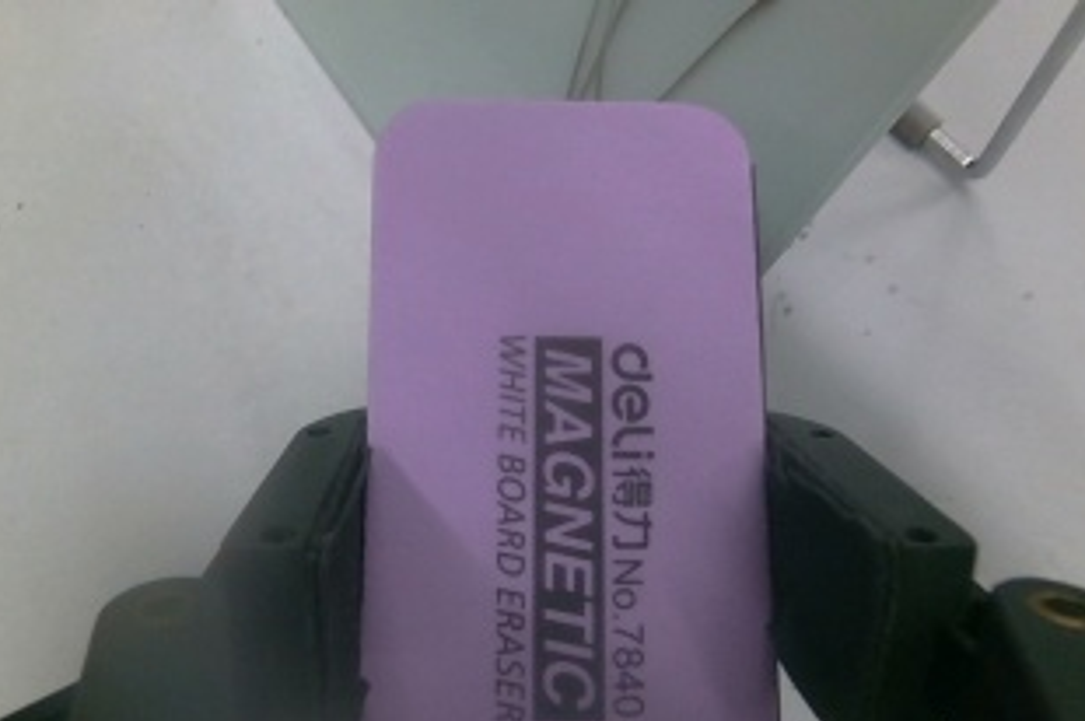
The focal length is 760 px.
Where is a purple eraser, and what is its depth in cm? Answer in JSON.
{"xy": [572, 670], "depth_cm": 7.9}
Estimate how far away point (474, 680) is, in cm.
8.0
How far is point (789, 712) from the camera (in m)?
0.153
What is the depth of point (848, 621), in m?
0.071
